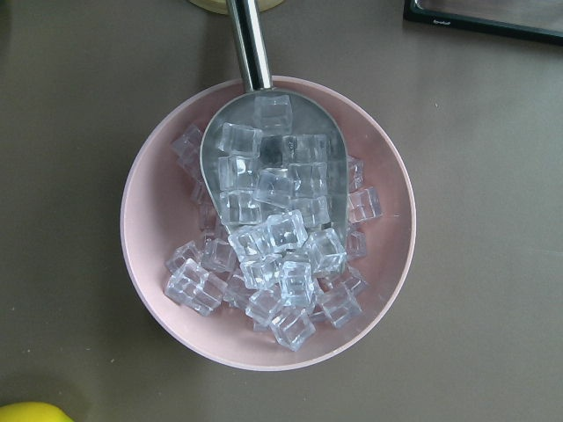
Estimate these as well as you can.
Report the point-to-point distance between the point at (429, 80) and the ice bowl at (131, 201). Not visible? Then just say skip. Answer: 286 millimeters
